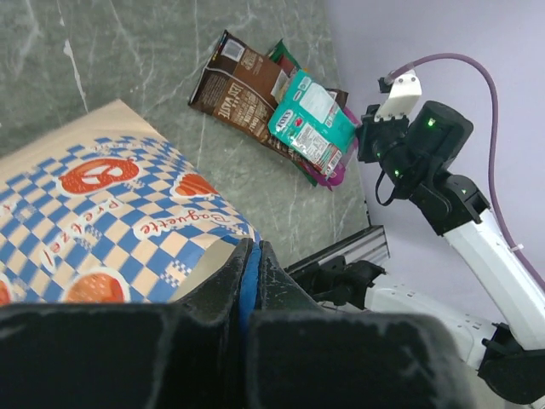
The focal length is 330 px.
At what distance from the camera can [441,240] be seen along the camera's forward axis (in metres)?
0.803

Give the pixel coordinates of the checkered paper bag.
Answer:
(111, 214)

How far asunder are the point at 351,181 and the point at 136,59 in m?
0.548

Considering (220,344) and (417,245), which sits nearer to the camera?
(220,344)

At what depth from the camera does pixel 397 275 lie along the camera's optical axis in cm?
91.8

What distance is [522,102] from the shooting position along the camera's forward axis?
62.2 centimetres

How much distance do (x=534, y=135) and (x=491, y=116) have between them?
0.268ft

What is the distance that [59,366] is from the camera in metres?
0.032

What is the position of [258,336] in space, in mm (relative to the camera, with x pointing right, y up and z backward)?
(-1, -13, -33)

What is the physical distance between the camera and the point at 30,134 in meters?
0.416

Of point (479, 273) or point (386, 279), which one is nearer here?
point (479, 273)

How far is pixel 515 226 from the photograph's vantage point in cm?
68.6

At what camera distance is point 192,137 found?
0.561 metres

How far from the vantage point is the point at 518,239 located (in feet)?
2.258

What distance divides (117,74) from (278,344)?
0.552 metres

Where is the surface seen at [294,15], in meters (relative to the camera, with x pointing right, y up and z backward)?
(0.050, 0.429, -0.744)

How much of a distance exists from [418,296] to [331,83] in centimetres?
52.9

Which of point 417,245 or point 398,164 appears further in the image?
point 417,245
